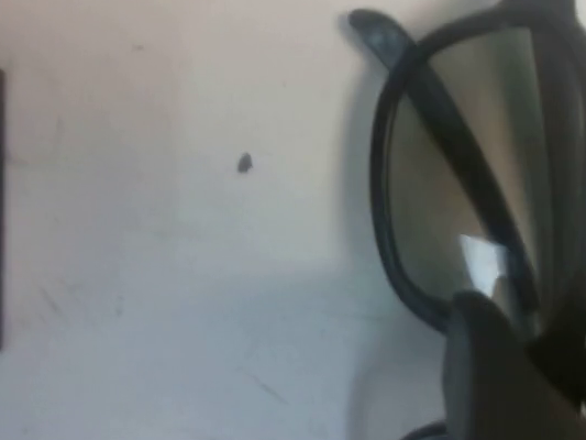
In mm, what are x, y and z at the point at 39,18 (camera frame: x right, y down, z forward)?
(-55, -43, 145)

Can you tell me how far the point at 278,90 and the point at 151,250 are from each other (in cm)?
4.5

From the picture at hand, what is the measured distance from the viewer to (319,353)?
14.6cm

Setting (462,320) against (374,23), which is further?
(374,23)

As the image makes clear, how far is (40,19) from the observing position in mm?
145

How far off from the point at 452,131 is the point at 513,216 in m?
0.02

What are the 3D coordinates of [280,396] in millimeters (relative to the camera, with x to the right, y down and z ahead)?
(-3, 40, 149)

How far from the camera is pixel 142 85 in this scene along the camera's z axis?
144mm

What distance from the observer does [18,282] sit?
0.16 m

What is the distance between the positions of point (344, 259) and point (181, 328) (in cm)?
4.0

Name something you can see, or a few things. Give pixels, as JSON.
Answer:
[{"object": "glasses", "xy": [493, 153]}]

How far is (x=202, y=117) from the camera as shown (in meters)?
0.14

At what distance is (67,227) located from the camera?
0.15 metres

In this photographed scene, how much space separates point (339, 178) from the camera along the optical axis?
0.14m

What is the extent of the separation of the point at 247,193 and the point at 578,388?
7.5 cm

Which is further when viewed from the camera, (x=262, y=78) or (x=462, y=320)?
(x=262, y=78)

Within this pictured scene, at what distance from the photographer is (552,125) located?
128 mm
